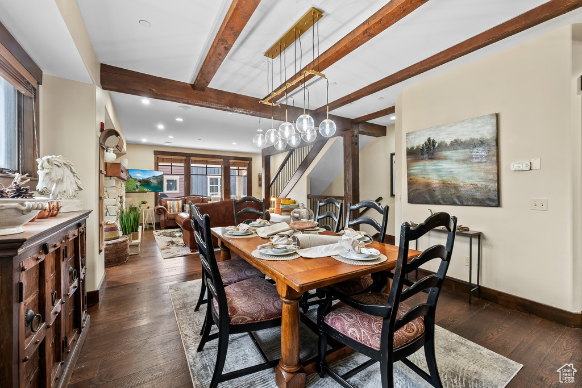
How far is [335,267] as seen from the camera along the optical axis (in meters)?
1.31

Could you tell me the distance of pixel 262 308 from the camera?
1416mm

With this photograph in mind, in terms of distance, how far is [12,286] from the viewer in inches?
35.3

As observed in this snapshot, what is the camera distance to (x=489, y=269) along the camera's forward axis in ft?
8.33

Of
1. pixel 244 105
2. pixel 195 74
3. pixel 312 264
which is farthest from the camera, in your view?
pixel 244 105

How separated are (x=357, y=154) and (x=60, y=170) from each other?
425cm

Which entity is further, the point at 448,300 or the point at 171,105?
the point at 171,105

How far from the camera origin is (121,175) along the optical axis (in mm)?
3811

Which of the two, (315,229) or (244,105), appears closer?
(315,229)

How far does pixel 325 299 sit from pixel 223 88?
10.1ft

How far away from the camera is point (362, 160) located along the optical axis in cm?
591

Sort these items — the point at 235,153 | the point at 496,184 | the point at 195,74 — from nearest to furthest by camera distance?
the point at 496,184, the point at 195,74, the point at 235,153

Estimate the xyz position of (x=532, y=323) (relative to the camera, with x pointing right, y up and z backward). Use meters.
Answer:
(2.07, -1.11, -2.10)

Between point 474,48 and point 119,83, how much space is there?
372cm

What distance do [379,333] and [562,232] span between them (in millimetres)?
2133

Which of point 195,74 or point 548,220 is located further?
point 195,74

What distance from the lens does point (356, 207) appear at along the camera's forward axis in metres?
2.32

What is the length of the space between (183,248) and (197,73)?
10.4ft

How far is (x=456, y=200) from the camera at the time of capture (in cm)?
278

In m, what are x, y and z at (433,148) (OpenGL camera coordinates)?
(1.73, 0.55, -2.97)

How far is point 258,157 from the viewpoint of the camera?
9.34 metres

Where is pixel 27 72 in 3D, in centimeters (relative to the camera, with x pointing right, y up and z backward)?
(-208, 96, -193)

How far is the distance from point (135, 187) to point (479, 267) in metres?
8.27
